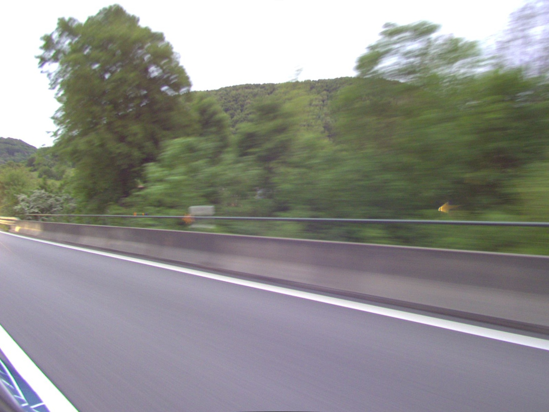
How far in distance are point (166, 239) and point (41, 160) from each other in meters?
26.3

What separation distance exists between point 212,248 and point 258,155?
12717 mm

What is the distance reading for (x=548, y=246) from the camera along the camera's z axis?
12838mm

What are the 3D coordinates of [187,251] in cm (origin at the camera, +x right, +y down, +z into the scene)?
(-225, 114, 892)

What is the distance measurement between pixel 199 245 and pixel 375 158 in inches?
439

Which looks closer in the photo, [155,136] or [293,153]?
[293,153]

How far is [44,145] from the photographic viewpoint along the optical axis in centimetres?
2982

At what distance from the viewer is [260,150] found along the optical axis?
20.4 meters

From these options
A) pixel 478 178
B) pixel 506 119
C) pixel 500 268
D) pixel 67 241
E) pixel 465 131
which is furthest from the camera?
pixel 506 119

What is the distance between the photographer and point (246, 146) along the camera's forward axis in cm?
2152

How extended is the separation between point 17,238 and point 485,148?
2693 centimetres

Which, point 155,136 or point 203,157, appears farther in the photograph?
point 155,136

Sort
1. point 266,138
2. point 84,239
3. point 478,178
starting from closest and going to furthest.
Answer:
point 84,239 < point 478,178 < point 266,138

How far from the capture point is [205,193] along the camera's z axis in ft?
56.8

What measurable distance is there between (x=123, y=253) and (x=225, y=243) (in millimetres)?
5034

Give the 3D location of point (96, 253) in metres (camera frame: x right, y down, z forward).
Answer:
(-5.95, 1.56, 11.58)

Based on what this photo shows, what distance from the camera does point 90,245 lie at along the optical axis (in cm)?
1327

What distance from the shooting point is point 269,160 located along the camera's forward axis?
68.2 feet

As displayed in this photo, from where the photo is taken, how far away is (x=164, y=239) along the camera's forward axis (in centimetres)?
978

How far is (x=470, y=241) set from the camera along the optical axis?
13.3 meters

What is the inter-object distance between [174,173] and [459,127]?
14342mm

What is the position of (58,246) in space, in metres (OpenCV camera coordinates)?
(-8.91, 1.62, 14.33)

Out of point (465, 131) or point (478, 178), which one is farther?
point (478, 178)
